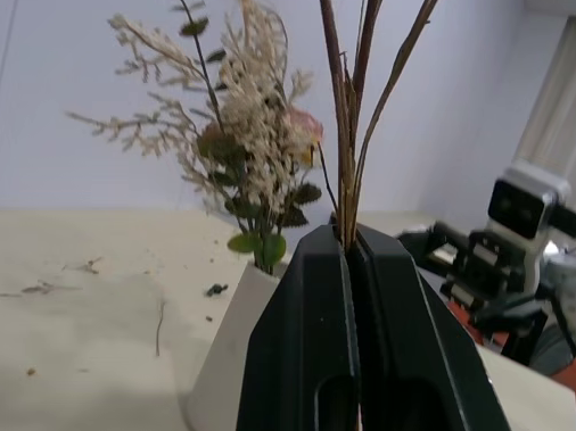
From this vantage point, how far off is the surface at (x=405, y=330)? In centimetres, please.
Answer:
About 6.3 centimetres
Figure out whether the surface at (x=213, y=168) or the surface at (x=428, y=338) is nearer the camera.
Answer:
The surface at (x=428, y=338)
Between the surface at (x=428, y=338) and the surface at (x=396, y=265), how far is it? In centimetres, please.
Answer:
About 1.5 centimetres
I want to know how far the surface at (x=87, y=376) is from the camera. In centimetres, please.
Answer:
About 40.2 centimetres
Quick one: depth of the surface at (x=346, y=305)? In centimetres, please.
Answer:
About 6.5 centimetres
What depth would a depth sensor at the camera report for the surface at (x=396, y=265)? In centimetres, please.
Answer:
About 7.4 centimetres
